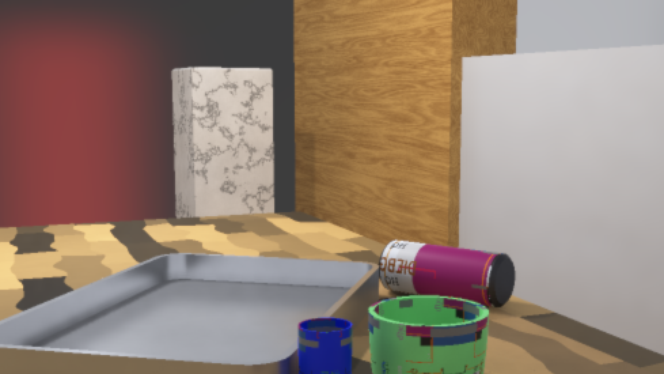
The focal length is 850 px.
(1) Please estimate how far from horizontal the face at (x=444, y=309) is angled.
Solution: 88°.
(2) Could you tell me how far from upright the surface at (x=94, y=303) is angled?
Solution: 0°.
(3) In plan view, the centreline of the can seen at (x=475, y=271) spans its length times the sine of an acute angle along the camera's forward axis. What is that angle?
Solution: 37°.
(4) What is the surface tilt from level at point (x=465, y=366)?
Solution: 85°.
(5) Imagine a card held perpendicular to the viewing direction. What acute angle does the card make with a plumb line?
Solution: 6°.
